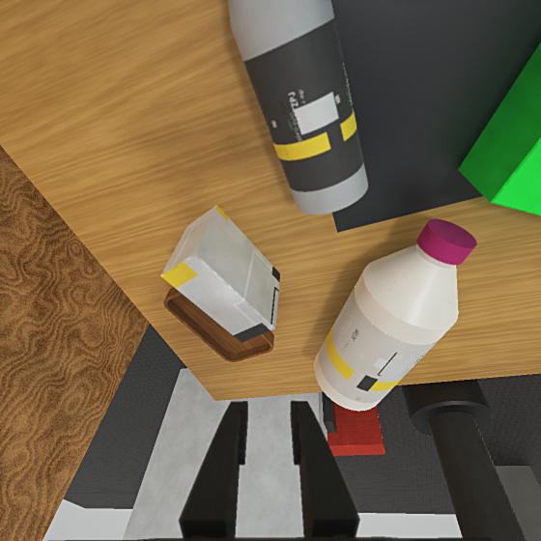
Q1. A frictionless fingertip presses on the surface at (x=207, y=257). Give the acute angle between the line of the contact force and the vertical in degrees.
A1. 89 degrees

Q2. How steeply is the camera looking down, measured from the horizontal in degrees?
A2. 50 degrees

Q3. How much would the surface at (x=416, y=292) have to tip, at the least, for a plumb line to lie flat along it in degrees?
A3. 49 degrees

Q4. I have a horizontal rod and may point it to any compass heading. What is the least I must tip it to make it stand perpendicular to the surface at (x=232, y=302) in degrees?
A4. 90 degrees

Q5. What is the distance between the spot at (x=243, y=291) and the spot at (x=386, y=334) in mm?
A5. 100 mm

